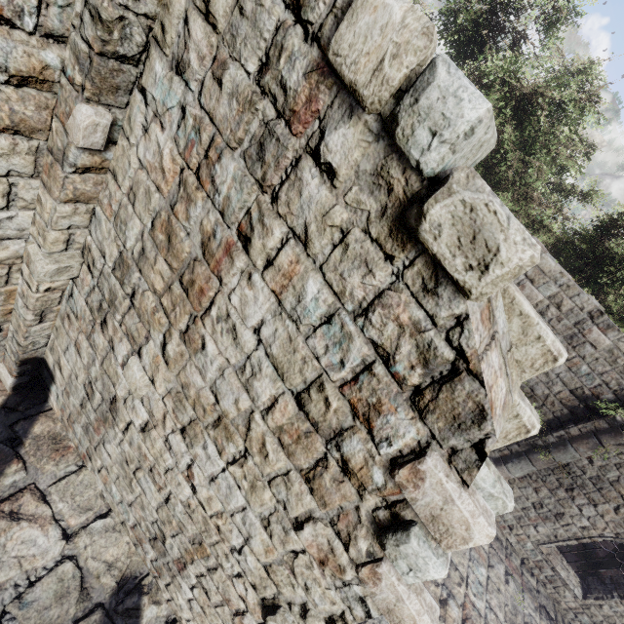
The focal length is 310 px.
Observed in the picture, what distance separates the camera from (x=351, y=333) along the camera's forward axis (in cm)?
203

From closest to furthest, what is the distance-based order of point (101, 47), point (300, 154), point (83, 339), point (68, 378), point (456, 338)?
point (456, 338)
point (300, 154)
point (101, 47)
point (83, 339)
point (68, 378)

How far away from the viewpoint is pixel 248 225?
2.31m

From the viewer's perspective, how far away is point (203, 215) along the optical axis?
8.32 ft

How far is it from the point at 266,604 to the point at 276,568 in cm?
69

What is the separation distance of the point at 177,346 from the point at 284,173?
1983 millimetres

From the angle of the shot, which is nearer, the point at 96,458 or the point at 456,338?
the point at 456,338

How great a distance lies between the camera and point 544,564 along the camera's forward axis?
36.4 feet

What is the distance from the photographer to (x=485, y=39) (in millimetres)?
10953

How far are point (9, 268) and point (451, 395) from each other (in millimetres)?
4852

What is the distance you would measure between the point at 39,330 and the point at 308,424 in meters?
4.34

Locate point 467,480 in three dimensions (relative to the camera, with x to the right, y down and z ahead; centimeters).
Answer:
(89, 96, 179)

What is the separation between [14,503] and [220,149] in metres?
5.83

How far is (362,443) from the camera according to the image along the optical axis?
2.17 metres

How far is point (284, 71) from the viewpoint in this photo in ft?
6.23

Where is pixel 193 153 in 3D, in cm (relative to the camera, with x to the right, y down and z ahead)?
(-93, -124, 245)

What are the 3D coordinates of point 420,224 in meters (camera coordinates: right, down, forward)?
(0.54, -0.43, 1.54)

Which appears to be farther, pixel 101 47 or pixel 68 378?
pixel 68 378

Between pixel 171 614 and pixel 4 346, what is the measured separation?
4.88 meters

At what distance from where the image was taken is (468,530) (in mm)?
1790

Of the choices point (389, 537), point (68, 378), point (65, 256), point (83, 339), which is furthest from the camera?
point (68, 378)

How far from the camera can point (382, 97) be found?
155cm

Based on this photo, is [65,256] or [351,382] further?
[65,256]
